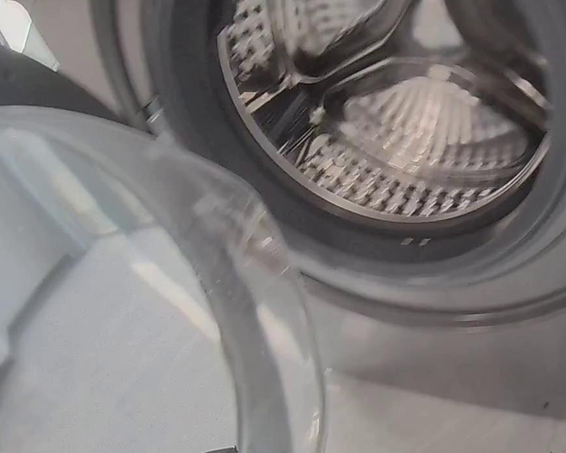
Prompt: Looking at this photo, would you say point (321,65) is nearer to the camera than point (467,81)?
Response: No.

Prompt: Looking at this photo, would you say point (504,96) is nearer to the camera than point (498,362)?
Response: No.

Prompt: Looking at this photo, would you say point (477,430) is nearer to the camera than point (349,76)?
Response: Yes.

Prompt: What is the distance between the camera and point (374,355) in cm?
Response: 43.2 centimeters.

